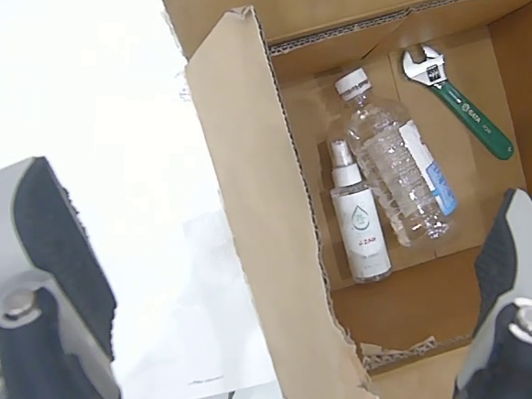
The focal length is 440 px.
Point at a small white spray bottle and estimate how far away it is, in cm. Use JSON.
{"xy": [352, 196], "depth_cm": 41.3}
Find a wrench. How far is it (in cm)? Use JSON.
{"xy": [429, 71], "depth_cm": 44.0}
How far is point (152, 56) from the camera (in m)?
0.434
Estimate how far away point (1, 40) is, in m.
0.419
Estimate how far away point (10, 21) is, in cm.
41.9
